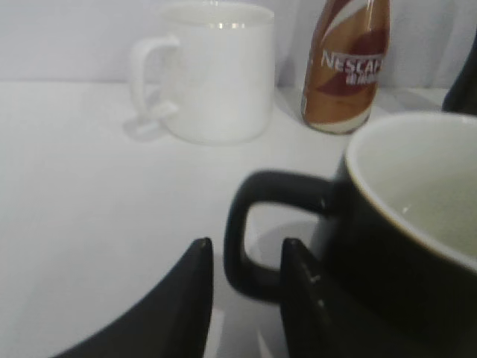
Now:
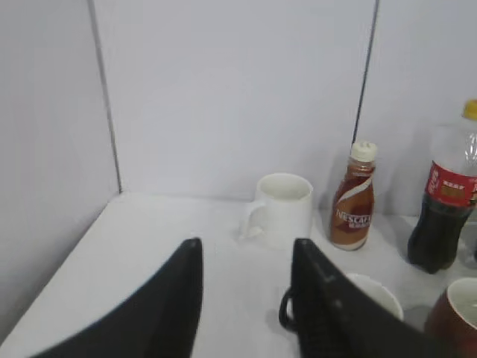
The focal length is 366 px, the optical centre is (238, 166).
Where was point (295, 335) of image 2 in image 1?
[268, 305]
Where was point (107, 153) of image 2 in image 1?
out of view
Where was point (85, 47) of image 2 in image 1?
out of view
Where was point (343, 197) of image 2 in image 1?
[336, 22]
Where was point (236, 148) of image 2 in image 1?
out of view
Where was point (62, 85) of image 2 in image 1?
out of view
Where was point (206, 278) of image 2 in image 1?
[52, 206]
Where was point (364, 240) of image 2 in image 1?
[368, 112]
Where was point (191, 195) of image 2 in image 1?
[50, 78]
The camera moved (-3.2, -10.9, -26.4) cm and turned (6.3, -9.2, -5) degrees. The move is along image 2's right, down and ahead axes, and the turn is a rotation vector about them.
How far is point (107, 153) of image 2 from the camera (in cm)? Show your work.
In image 1: out of view, so can't triangulate
Estimated depth ≈ 62.5 cm
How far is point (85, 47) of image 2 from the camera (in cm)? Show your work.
In image 1: out of view, so can't triangulate
Estimated depth ≈ 53.2 cm
